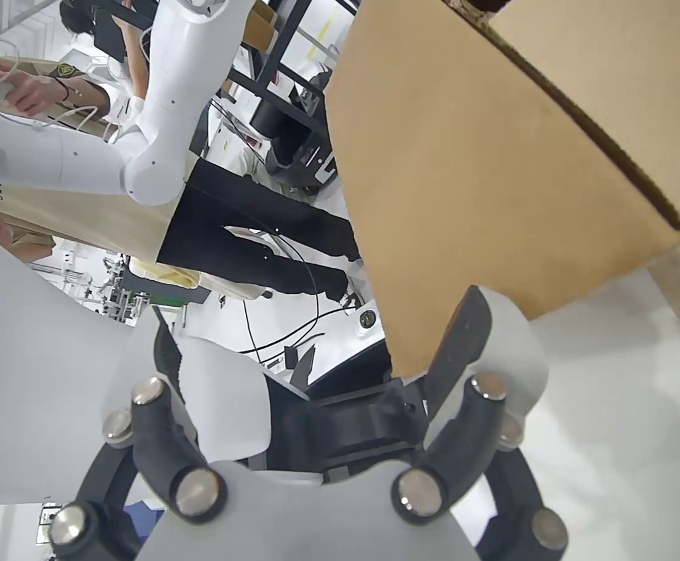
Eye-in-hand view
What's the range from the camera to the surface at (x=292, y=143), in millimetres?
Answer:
1397 millimetres.
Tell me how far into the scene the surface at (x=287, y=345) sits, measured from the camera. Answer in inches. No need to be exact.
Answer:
57 inches.
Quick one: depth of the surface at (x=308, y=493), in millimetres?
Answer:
59 millimetres.
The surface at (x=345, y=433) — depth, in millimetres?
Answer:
684 millimetres.
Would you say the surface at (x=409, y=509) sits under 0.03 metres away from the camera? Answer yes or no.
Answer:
No.
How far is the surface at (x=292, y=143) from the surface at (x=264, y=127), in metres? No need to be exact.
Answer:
0.15 metres.
